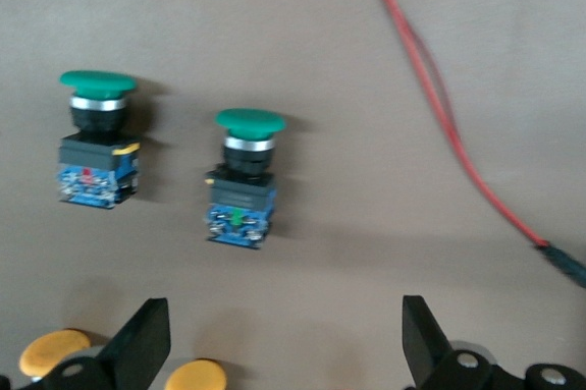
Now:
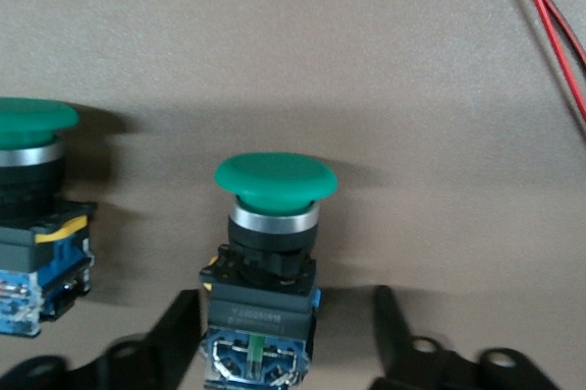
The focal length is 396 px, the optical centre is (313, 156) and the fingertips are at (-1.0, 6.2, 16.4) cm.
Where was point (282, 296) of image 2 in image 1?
[252, 186]
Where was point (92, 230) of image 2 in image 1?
[139, 154]
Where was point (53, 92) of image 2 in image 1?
[118, 68]
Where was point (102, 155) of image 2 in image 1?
[147, 107]
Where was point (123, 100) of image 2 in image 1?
[160, 74]
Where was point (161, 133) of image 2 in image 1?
[183, 95]
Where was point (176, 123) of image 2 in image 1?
[192, 90]
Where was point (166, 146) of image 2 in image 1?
[186, 103]
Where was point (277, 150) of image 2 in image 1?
[253, 107]
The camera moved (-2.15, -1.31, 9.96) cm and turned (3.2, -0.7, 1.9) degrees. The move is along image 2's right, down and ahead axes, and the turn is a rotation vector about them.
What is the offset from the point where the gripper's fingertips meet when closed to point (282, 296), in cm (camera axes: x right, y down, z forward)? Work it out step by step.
In image 1: (252, 186)
Lens distortion: small
Without the rotation = (252, 186) rotated by (-3.2, 0.7, -1.9) degrees = (258, 210)
Disparity in y = 210 - 296 = -86 px
Pixels from centre = 210 - 156 = 54 px
Depth = (focal length * move down - pixels from centre * move ahead) / disparity = (396 * (-1.31) - 54 * 9.96) / (-86) = (-518.76 - 537.84) / (-86) = -1056.6 / (-86) = 12.3 cm
Right of the camera = (x - centre x) * depth / focal length = (282 - 313) * 12.3 / 396 = -1.0 cm
Down from the camera = (y - centre y) * depth / focal length = (296 - 156) * 12.3 / 396 = 4.3 cm
Offset = (right, down, depth) - fingertips = (-1.0, 4.3, 12.3) - (-1.0, 6.2, 16.4) = (0.0, -1.9, -4.1) cm
If I closed now, would that point be between the fingertips? no
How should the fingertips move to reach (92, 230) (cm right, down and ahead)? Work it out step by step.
In image 1: (139, 154)
Lens distortion: small
Without the rotation = (139, 154) rotated by (-3.2, 0.7, -1.9) degrees = (145, 182)
Disparity in x = 145 - 92 = 53 px
Pixels from centre = 145 - 313 = -168 px
Depth = (focal length * move right - pixels from centre * move ahead) / disparity = (396 * (-2.15) - (-168) * 9.96) / 53 = (-851.4 - (-1673.28)) / 53 = 821.88 / 53 = 15.5 cm
Right of the camera = (x - centre x) * depth / focal length = (92 - 313) * 15.5 / 396 = -8.7 cm
Down from the camera = (y - centre y) * depth / focal length = (230 - 156) * 15.5 / 396 = 2.9 cm
Offset = (right, down, depth) - fingertips = (-8.7, 2.9, 15.5) - (-1.0, 6.2, 16.4) = (-7.7, -3.3, -0.9) cm
If I closed now, would that point be between the fingertips? no
